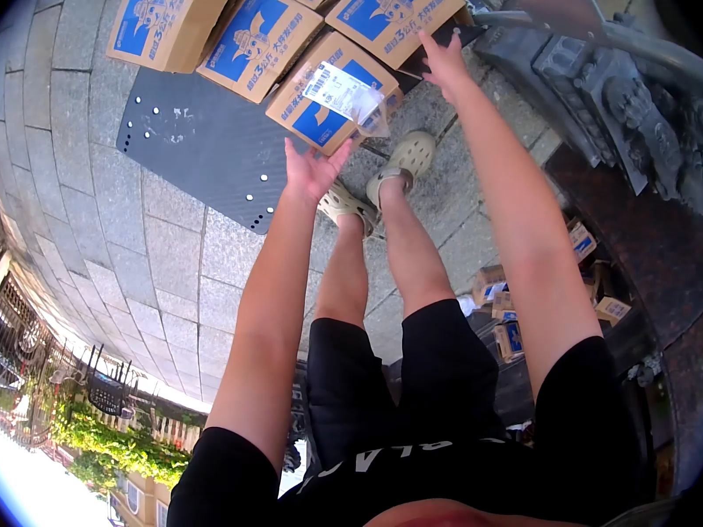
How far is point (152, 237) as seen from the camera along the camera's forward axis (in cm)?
103.3

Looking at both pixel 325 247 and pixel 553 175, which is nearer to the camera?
pixel 553 175

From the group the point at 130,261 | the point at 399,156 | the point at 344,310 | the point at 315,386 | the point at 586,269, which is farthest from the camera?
the point at 130,261

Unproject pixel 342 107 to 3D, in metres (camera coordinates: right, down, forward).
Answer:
(-0.014, -0.281, 0.432)

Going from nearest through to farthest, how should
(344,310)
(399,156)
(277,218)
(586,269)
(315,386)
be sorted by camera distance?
(277,218)
(315,386)
(344,310)
(399,156)
(586,269)

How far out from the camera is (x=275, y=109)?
421mm

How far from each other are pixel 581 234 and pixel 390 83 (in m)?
1.01

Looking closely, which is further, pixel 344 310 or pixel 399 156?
pixel 399 156

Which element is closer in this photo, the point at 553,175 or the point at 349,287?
the point at 349,287

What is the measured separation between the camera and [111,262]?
114.6 cm

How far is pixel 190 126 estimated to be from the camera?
0.51 m

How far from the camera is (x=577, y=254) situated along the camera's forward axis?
89.7 cm

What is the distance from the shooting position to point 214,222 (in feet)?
3.23

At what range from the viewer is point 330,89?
1.326 ft

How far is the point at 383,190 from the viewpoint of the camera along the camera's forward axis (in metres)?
0.79

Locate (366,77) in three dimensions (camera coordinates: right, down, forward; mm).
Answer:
(29, -323, 392)

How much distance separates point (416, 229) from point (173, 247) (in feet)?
3.57

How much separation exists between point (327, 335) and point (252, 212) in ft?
1.34

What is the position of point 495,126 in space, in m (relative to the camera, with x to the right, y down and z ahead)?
(0.171, -0.160, 0.257)

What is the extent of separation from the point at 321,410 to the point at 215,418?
29.2cm

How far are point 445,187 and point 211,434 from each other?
0.94 meters

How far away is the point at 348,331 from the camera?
21.17 inches

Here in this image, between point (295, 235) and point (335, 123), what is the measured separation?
23.3cm
